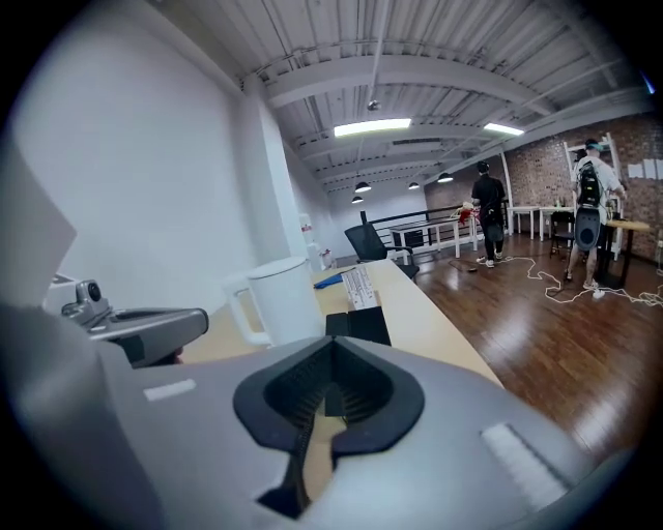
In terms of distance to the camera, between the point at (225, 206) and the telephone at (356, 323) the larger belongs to the point at (225, 206).
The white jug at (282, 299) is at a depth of 282 millimetres.
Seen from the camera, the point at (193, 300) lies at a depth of 589 millimetres.
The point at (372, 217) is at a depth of 5018 millimetres.
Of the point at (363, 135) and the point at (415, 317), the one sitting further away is the point at (363, 135).
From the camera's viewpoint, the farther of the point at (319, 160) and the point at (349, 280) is the point at (319, 160).
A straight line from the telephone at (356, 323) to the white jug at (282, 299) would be 150 millimetres long.
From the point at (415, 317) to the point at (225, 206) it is 1240 millimetres.
